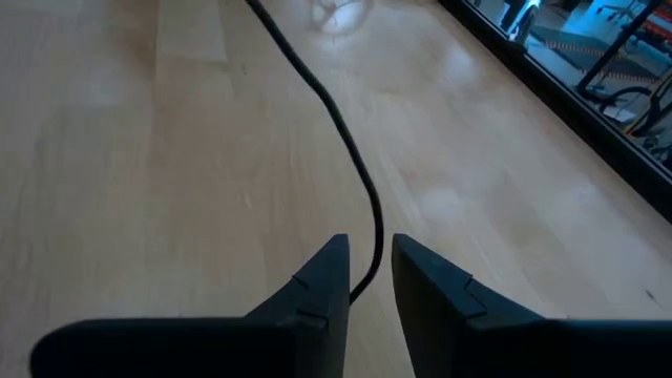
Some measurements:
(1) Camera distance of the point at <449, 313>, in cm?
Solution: The camera is 6.4 cm from the point at <449, 313>.
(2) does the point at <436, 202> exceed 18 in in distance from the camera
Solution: No.
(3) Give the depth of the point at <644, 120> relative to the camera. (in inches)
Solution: Maybe 78.0 in.
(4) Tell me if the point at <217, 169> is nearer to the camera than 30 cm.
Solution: Yes.
